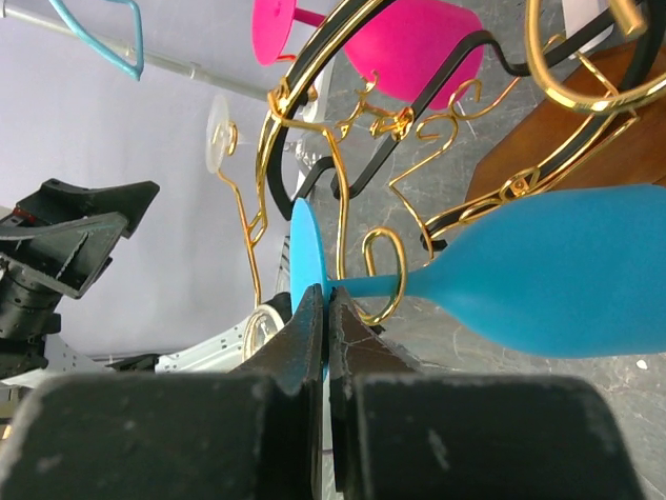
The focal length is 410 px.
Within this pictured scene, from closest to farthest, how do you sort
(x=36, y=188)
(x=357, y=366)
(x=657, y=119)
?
(x=357, y=366) → (x=657, y=119) → (x=36, y=188)

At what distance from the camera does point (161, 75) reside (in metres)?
0.71

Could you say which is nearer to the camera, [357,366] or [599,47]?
[357,366]

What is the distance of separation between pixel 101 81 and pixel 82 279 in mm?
463

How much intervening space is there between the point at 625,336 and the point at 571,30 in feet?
1.03

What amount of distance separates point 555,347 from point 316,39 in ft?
0.57

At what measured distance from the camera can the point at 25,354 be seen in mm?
446

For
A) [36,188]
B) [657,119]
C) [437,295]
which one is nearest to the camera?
[437,295]

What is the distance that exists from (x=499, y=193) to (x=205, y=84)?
0.58 meters

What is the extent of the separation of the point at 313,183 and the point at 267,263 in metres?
0.69

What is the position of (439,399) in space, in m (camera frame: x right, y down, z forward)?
(0.009, 0.012, 0.033)

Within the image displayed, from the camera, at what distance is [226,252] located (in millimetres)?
895

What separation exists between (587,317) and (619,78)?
0.26 metres

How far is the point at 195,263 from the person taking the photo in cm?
87.1

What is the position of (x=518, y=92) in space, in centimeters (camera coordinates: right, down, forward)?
(19.1, -16.3, 42.1)

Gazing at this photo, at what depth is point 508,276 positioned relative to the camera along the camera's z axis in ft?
0.53

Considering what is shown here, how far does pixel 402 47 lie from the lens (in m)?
0.31

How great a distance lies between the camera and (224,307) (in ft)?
3.11

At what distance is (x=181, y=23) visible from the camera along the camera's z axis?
0.69 m

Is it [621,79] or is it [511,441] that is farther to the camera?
[621,79]

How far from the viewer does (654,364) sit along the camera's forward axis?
0.31m

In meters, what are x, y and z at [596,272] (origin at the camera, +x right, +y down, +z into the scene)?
(0.099, 0.008, 0.153)

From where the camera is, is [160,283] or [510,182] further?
[160,283]
